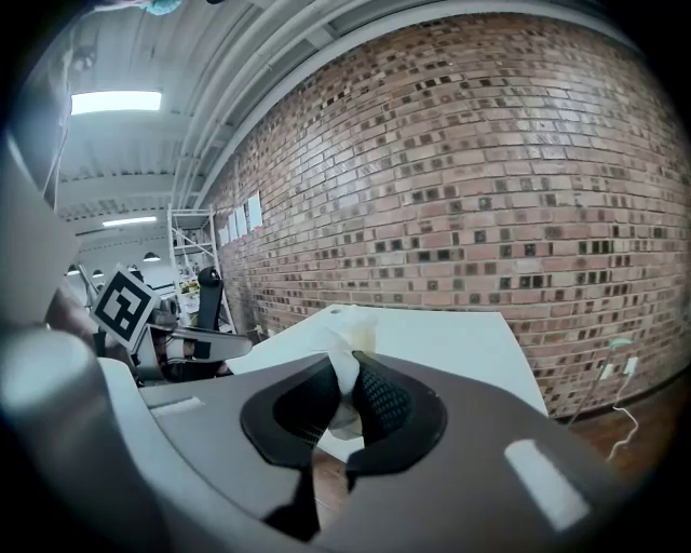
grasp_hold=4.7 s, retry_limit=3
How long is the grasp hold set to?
The grasp hold is set to 4.7 s.
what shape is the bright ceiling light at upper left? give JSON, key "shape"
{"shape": "rectangle"}
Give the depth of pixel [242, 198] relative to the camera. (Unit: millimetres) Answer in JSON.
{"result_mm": 1339}
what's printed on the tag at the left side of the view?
black and white square fiducial pattern
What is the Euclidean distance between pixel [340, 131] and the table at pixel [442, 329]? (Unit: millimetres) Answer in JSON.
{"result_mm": 1028}
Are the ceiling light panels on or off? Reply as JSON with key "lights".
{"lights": "on"}
